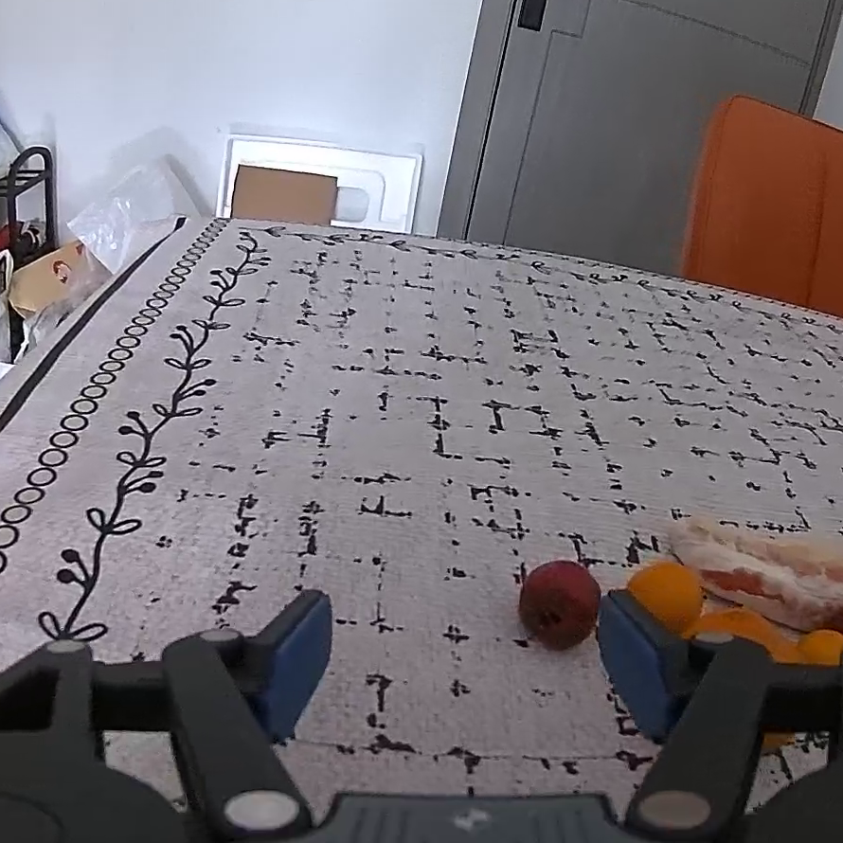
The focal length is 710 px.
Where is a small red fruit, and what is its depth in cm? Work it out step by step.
Position in the image: (558, 598)
Edge pixels: (548, 647), (569, 561)
Apparent span = sqrt((569 - 548)^2 + (647 - 561)^2) = 89 px
True span ≈ 2.6 cm
Distance = focal length * true span / apparent span = 710 * 2.6 / 89 = 20.7 cm
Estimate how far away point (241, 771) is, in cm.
6.4
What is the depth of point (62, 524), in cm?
18.9
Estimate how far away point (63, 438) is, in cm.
22.3
